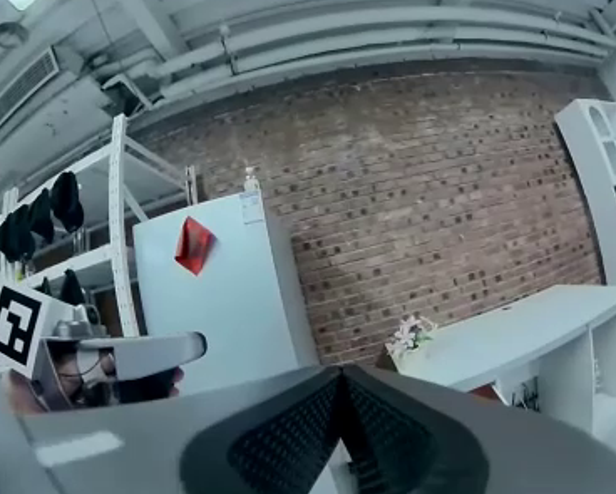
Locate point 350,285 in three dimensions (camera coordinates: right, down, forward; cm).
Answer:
(23.1, 21.2, 135.4)

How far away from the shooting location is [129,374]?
168 mm

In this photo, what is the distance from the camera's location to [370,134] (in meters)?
1.435

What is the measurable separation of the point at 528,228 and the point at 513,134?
671 millimetres

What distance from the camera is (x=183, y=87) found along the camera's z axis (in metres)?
1.365

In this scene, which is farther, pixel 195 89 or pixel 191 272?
pixel 195 89

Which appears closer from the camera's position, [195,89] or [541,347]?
[541,347]

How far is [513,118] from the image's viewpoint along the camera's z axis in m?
1.316

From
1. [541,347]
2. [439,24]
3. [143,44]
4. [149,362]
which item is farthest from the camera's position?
[143,44]

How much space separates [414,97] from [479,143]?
527 mm

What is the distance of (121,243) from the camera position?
2.687 ft

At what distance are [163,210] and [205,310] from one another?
3.375ft

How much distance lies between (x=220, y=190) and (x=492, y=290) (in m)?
1.759

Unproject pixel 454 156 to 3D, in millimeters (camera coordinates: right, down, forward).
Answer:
(896, -568, 1351)

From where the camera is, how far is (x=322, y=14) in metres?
1.374

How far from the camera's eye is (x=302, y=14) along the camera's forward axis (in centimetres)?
136.4

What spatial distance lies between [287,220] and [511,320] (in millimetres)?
1300

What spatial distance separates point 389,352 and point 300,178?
3.538 ft

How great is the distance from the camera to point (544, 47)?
3.839ft

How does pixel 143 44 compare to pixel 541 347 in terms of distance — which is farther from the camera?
pixel 143 44

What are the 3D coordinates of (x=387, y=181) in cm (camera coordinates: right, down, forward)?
(45.7, -38.3, 139.0)

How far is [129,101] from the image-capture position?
1.628 meters

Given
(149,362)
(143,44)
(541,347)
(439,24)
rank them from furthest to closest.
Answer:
(143,44) > (439,24) > (541,347) > (149,362)
